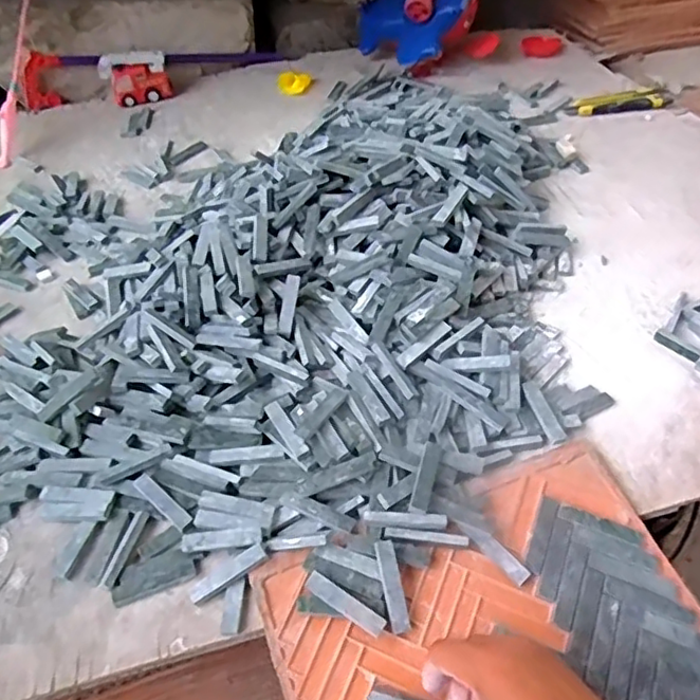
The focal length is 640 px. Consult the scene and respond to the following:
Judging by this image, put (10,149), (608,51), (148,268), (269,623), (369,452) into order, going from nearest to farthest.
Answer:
(269,623)
(369,452)
(148,268)
(10,149)
(608,51)

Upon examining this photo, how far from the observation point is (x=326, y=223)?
2.138 feet

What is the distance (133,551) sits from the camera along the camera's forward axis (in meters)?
0.489

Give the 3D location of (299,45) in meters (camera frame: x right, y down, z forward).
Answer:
(-0.085, -0.515, 1.083)

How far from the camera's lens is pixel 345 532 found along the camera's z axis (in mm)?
485

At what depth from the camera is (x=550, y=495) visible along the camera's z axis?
50.3 cm

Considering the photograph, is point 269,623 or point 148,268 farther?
point 148,268

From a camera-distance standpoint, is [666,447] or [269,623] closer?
[269,623]

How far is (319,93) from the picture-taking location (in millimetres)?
948

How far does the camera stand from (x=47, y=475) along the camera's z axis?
20.69 inches

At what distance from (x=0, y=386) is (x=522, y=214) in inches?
21.64

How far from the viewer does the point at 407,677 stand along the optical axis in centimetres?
43.5

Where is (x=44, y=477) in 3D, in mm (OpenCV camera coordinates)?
(-250, 104, 524)

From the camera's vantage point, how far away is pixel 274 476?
519mm

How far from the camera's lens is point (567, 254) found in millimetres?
683

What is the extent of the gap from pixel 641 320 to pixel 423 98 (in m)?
0.444

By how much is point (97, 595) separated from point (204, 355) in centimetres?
21.7

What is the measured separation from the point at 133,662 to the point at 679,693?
0.366 meters

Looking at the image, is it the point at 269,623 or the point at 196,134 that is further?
the point at 196,134

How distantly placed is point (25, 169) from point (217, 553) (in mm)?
624

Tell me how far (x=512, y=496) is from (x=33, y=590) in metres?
0.368

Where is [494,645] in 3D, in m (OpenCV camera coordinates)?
(0.085, 0.174, 0.375)

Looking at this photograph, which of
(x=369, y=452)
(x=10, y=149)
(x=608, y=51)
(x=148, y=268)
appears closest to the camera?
(x=369, y=452)
